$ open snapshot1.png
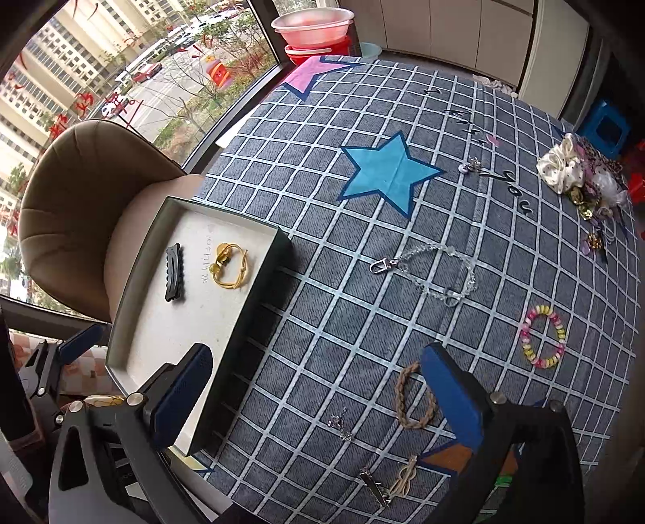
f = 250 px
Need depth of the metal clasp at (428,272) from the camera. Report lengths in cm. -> 23.1 cm
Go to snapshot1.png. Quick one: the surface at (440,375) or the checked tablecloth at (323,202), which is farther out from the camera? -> the checked tablecloth at (323,202)
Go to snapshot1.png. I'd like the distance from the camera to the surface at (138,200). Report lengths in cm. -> 59.6 cm
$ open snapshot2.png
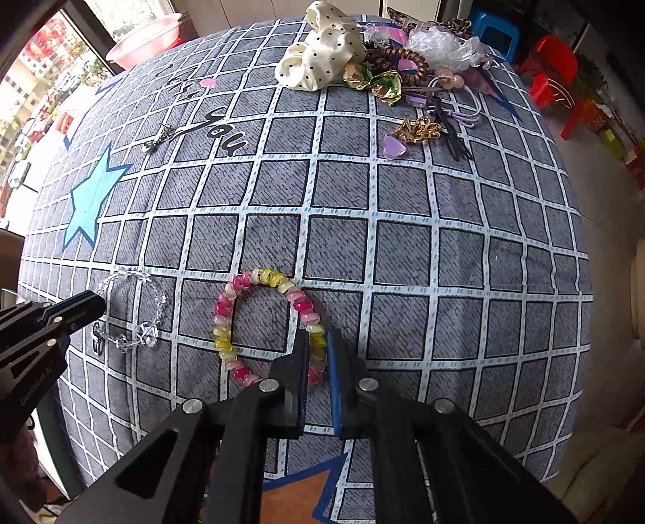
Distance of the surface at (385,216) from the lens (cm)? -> 14.1 cm
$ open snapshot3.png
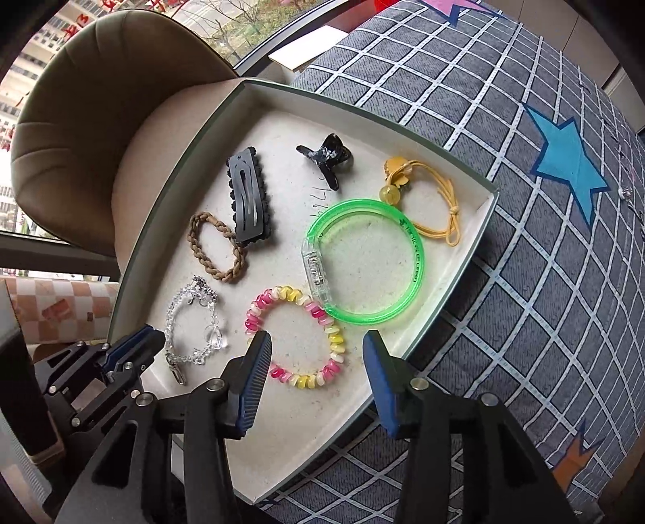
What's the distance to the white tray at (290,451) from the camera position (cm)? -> 16.4 cm
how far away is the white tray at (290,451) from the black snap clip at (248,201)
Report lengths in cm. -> 20.0 cm
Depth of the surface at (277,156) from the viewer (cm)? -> 17.6 cm
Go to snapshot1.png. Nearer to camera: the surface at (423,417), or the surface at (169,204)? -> the surface at (423,417)
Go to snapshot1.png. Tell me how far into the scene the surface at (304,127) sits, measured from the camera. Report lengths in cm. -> 32.4 cm
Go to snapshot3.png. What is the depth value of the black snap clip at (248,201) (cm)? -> 17.3 cm
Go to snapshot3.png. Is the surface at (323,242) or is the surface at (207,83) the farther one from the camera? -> the surface at (207,83)
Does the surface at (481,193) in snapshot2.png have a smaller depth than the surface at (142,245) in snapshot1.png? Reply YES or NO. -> YES
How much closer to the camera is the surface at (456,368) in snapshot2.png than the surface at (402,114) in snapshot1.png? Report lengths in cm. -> 16.7 cm
